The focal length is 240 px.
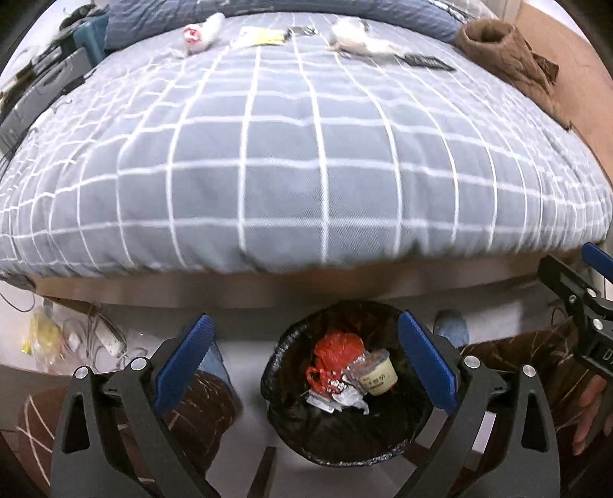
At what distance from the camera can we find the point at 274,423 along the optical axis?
0.276 metres

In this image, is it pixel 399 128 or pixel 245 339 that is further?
pixel 245 339

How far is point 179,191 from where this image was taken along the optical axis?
0.424 feet

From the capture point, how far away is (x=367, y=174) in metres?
0.136

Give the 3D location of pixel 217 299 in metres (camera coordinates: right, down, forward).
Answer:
(-0.118, 0.064, 0.298)

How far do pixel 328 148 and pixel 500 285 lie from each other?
0.861 m

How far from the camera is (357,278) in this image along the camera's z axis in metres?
0.253

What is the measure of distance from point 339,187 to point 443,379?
113 mm

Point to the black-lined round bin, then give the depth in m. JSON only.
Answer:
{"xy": [345, 383], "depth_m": 0.429}

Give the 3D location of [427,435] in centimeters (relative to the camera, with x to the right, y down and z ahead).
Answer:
(37.1, 55.5, 47.3)

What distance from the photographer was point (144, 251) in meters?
0.143

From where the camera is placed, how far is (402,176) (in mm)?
137

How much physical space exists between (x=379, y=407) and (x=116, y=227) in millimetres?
507

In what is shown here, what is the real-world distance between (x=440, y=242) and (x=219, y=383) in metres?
0.530

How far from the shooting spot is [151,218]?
5.20 inches

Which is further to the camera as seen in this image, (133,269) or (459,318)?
(459,318)

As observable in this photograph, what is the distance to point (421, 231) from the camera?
14.4 centimetres

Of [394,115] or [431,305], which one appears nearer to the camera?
[394,115]
